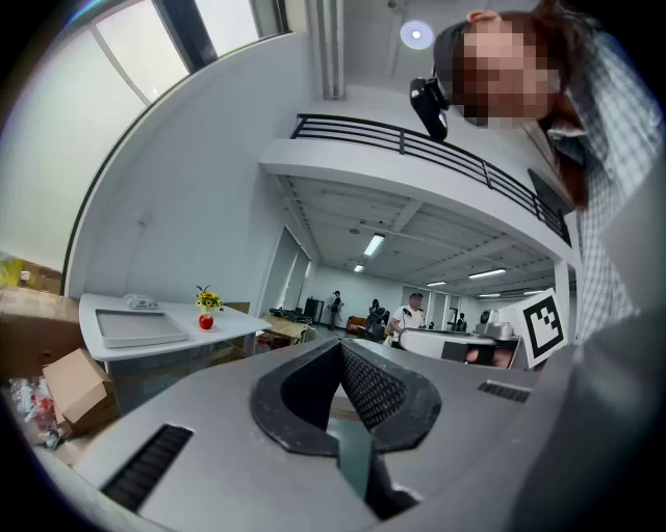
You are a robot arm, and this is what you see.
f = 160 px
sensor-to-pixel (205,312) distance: 2.8 feet
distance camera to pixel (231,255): 5.2 feet
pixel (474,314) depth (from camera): 13.1 feet
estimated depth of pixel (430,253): 12.1 feet
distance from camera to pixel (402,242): 11.7 feet
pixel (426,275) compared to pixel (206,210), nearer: Pixel (206,210)
